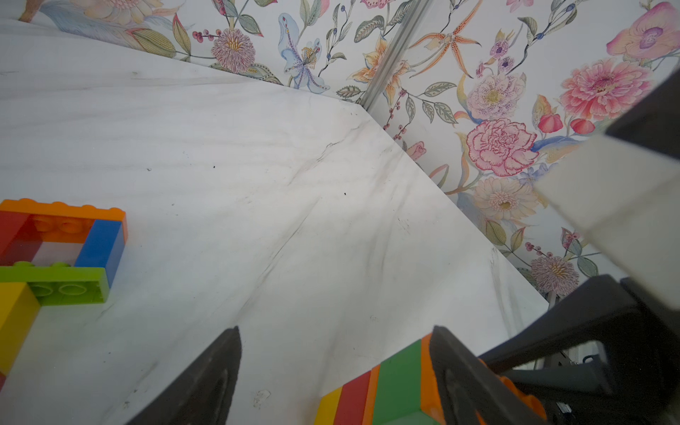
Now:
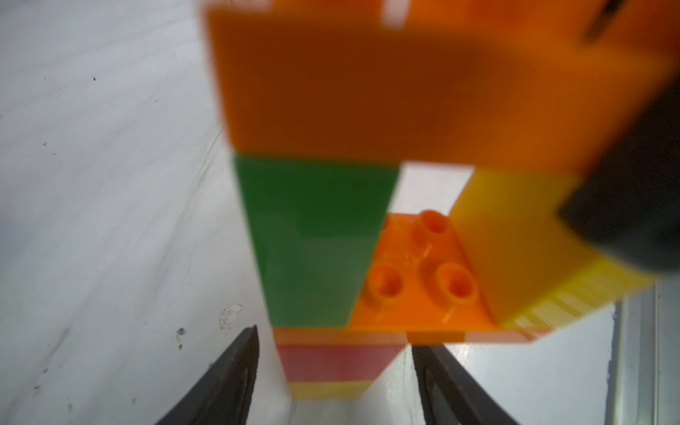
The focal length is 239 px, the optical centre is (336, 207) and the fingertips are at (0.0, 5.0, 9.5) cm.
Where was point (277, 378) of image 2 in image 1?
out of view
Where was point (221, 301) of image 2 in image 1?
[257, 381]
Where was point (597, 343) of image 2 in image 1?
out of view
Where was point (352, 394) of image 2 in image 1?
out of view
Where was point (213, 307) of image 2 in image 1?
[251, 386]
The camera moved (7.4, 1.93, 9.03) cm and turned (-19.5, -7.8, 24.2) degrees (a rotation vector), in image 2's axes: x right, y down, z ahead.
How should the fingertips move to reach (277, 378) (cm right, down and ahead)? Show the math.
Match in image 1: out of view, so can't triangulate
Depth by eye ≈ 11.7 cm
Right of the camera ≈ -2.9 cm
Down from the camera ≈ 7.9 cm
From the fingertips = (right, down, depth) − fingertips = (-2.9, 7.9, 11.7) − (0.0, 5.0, 9.5) = (-2.9, 2.9, 2.2) cm
Would the fingertips close on that exact spot? no
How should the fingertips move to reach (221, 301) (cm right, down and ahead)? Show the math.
Match in image 1: (257, 381)
Lens distortion: small
Corrected for the turn = (257, 381) rotated by (19.5, 7.8, -24.2) degrees = (349, 285)
Disparity in x = 349 − 221 = 128 px
Pixels from centre = 349 − 336 = 13 px
Depth = (focal length × move right − pixels from centre × move ahead) / disparity = (239 × 7.4 − 13 × 9.03) / 128 = (1768.6 − 117.39) / 128 = 1651.21 / 128 = 12.9 cm
Right of the camera ≈ -6.3 cm
Down from the camera ≈ 4.8 cm
From the fingertips = (right, down, depth) − fingertips = (-6.3, 4.8, 12.9) − (0.0, 5.0, 9.5) = (-6.3, -0.2, 3.4) cm
Would the fingertips close on that exact spot? no
